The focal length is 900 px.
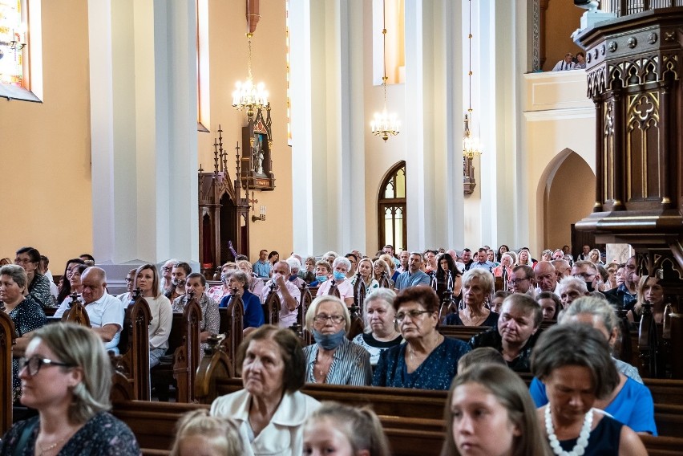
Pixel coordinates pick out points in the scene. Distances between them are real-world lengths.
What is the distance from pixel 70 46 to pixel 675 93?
36.1 ft

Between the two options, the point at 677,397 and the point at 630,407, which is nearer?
the point at 630,407

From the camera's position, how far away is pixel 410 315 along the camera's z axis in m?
4.79

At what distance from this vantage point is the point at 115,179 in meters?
9.87

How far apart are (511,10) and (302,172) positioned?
10313 millimetres

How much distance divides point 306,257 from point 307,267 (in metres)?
0.88

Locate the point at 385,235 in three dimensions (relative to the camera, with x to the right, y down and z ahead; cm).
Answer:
(117, 20, 2414)

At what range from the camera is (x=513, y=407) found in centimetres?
245

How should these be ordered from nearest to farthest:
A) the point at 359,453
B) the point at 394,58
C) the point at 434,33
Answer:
the point at 359,453, the point at 434,33, the point at 394,58

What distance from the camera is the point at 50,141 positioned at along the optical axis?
1477cm

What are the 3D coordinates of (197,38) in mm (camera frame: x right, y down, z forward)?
(-3024, -3967, 18969)

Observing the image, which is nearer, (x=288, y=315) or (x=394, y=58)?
(x=288, y=315)

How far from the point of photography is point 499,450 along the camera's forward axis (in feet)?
7.88

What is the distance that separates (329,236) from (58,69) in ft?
17.4

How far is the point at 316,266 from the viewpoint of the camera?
11.6 metres

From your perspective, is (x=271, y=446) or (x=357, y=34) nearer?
(x=271, y=446)

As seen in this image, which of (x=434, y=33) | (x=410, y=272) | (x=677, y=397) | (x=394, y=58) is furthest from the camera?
(x=394, y=58)

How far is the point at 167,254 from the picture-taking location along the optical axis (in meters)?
10.2

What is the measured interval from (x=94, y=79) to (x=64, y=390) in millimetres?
7603

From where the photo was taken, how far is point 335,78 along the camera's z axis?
547 inches

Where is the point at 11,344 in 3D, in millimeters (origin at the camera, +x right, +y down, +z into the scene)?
(-2059, 728, 5633)

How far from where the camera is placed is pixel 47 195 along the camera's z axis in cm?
1471

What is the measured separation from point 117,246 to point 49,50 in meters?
6.23
